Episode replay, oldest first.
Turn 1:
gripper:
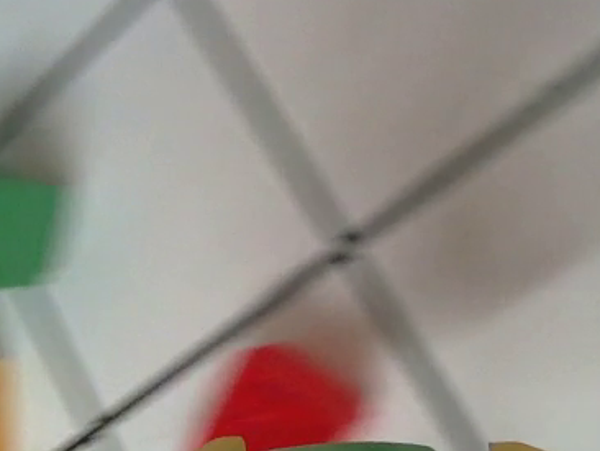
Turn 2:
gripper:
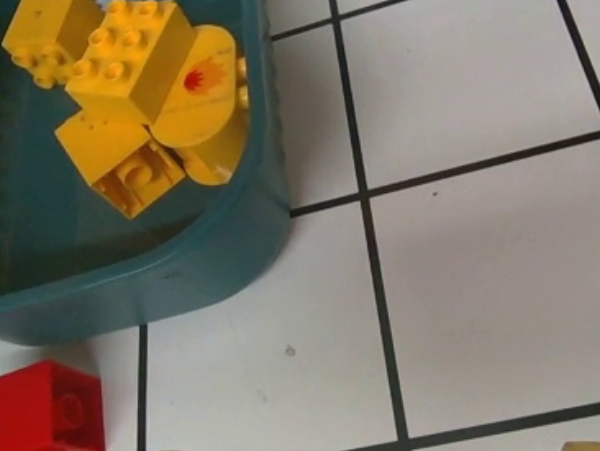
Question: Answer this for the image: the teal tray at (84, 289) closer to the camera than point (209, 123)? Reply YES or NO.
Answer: YES

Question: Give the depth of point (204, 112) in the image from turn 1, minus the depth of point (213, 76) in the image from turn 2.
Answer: -85 millimetres

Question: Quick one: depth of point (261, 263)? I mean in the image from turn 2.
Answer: 246 millimetres

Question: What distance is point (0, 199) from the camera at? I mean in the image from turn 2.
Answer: 315 millimetres

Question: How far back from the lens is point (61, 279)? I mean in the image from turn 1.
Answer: 209 millimetres

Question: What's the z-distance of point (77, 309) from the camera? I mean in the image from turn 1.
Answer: 206 millimetres

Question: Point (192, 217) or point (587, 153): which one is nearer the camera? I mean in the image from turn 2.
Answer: Point (587, 153)

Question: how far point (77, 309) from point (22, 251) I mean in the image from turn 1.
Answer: 24 millimetres

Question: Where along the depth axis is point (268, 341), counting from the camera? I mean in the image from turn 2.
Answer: 249 millimetres

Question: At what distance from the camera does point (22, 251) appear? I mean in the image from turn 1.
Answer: 197 millimetres

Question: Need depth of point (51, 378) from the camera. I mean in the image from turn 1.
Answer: 210 millimetres

